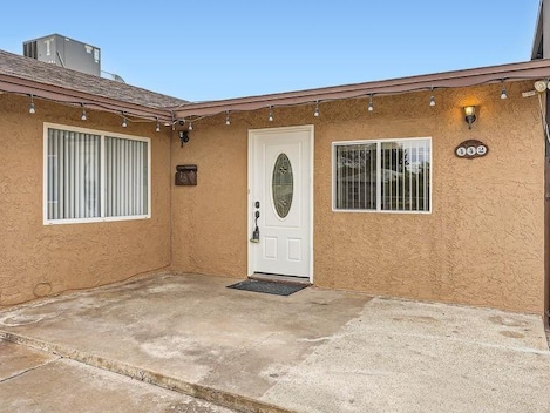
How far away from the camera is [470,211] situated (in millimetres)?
5824

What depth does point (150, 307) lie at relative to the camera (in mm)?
5487

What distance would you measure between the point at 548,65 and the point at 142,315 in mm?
5432

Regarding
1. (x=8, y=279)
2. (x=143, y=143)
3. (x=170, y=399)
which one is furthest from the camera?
(x=143, y=143)

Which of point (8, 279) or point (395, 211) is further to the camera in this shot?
point (395, 211)

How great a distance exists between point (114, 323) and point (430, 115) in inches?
195

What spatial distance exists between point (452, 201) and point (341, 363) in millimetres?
3148

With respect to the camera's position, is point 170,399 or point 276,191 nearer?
point 170,399

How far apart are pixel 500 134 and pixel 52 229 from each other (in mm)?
6211

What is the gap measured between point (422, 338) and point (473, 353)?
528mm

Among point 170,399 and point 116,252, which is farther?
point 116,252

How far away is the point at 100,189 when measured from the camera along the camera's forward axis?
6.61 meters

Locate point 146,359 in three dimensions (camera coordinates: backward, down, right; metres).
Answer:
(-3.73, 1.38, -1.17)

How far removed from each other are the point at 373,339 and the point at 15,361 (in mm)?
3521

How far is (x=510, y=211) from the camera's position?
5601mm

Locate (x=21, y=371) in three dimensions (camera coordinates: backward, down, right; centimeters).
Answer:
(-361, 148, -227)

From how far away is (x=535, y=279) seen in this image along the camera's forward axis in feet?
18.1

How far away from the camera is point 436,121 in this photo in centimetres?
596

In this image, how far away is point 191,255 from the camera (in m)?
7.84

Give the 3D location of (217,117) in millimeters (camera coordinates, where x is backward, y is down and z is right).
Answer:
(-7522, -1604, -1049)

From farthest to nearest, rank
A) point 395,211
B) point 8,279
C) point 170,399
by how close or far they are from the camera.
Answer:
point 395,211, point 8,279, point 170,399

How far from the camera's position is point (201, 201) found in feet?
25.3

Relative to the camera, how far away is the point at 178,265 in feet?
26.1
